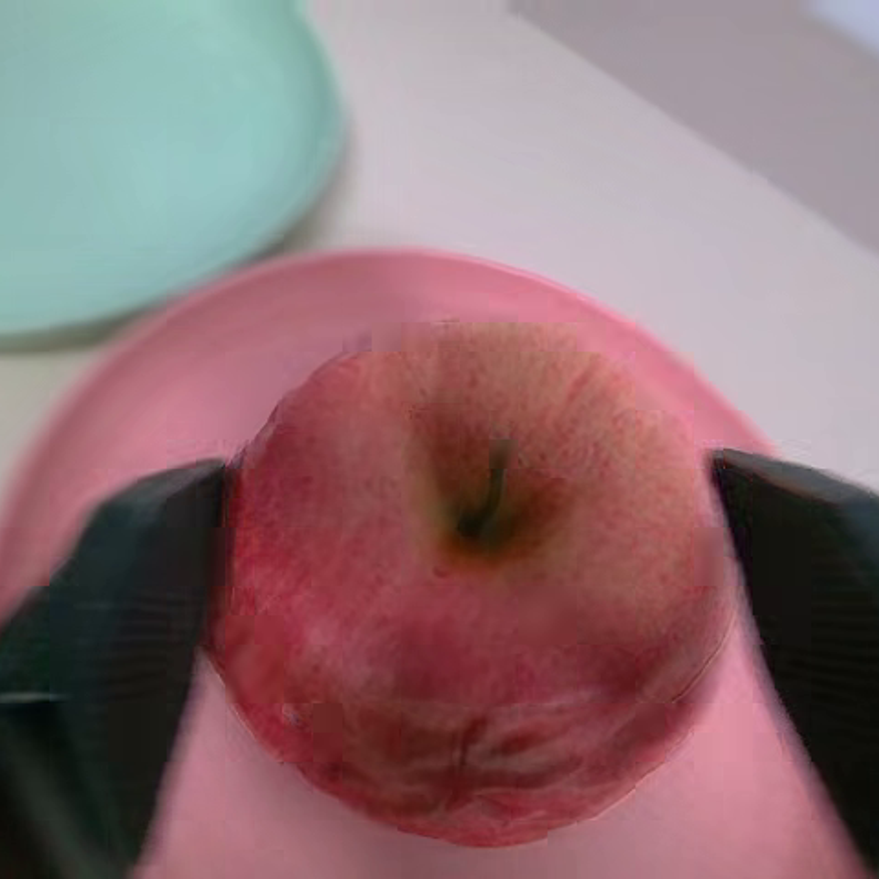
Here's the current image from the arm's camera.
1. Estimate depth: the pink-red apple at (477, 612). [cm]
Close to 8.4 cm.
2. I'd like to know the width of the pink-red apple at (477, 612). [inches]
Approximately 2.5 in.
